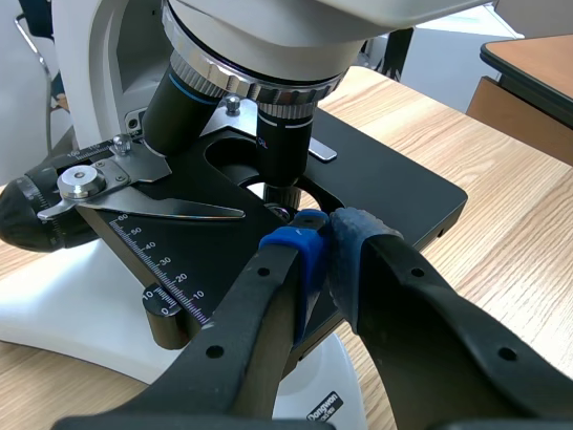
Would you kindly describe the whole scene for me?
A white microscope with a black stage stands on a surface with a light wood grain. Two dark gripper fingers with blue tips reach in from the bottom of the view, close to the stage. Part of a brown-topped piece of furniture can be seen in the upper right.
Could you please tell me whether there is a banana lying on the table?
No, there isn't.
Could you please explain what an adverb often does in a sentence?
An adverb often describes a verb, telling how, when or where something happens.
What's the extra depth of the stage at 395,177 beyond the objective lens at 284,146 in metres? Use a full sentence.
From the viewpoint, the stage at 395,177 is farther than the objective lens at 284,146 by approximately 0.037 m.
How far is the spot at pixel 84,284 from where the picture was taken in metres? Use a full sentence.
The spot at pixel 84,284 sits 0.288 m from the camera.
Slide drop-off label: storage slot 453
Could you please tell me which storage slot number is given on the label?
Slot 453
